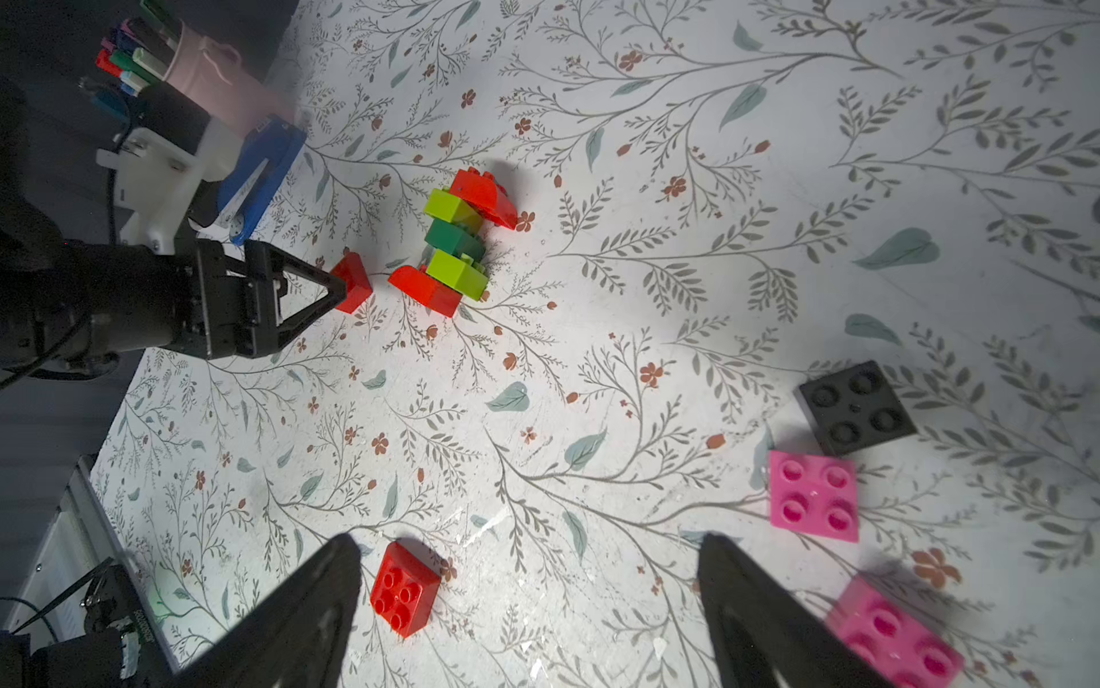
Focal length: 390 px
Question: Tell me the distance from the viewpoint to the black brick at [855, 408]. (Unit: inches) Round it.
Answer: That's 7 inches.

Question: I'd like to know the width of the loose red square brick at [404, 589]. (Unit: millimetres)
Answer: That'd be about 43 millimetres.

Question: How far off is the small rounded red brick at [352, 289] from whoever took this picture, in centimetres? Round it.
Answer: That's 34 centimetres.

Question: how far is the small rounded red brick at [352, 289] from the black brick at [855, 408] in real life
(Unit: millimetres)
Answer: That's roughly 355 millimetres.

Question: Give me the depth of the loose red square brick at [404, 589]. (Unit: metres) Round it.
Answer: Roughly 0.25 metres.

